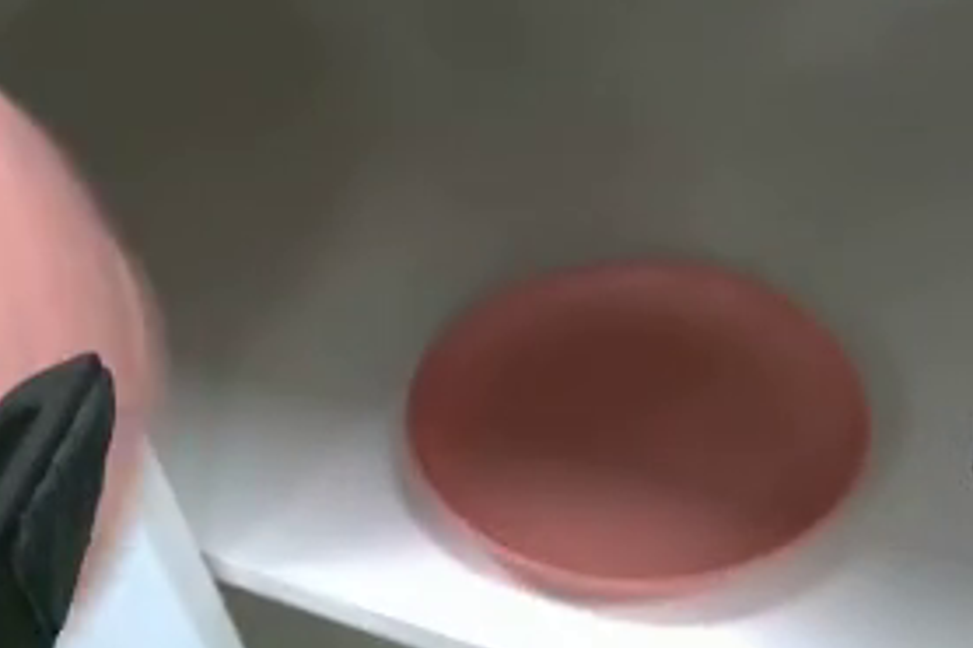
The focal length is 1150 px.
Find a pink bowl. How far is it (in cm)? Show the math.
Pixel: (638, 404)
Edges: (407, 430), (866, 430)
Span in the image = 866 - 407 = 459 px
Real span ~ 15.6 cm
Depth = focal length * real span / span in the image = 1150 * 15.6 / 459 = 39.1 cm
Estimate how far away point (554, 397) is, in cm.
41.1
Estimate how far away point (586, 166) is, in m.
0.518
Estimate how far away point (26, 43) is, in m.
0.661
